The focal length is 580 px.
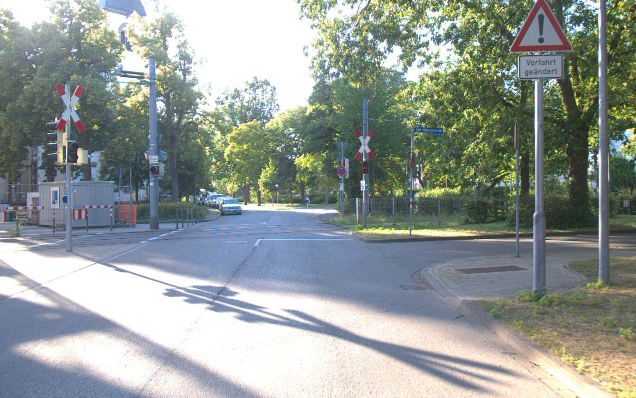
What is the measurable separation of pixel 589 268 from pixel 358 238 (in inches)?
414

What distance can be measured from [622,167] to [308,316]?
51.7 m

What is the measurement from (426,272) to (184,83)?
3876cm

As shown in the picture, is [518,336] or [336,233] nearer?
[518,336]

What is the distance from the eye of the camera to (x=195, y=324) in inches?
284

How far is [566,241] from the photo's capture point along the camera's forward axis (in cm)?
1701

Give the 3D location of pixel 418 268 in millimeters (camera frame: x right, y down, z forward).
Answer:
(2205, 1460, 12697)

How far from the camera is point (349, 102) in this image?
128 ft

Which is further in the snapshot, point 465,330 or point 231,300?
point 231,300

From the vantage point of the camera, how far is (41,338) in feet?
21.7

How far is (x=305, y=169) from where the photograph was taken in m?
77.9

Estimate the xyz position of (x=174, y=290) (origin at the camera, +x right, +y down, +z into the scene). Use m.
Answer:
(-2.45, 1.49, 9.93)

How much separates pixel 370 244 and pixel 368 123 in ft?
67.8

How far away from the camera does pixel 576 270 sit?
10.7 metres

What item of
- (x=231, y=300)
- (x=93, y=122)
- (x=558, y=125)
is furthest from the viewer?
(x=93, y=122)

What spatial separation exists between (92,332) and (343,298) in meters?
3.64

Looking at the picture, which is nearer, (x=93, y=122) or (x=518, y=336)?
(x=518, y=336)

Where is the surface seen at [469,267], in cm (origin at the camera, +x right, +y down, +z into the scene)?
(309, 133, 1175)

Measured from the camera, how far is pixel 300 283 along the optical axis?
10.5m

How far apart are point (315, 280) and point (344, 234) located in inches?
463

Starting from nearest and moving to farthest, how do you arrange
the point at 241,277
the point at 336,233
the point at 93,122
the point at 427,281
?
the point at 427,281
the point at 241,277
the point at 336,233
the point at 93,122

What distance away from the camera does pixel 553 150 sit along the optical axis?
72.7 feet

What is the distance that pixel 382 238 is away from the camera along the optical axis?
19.0m
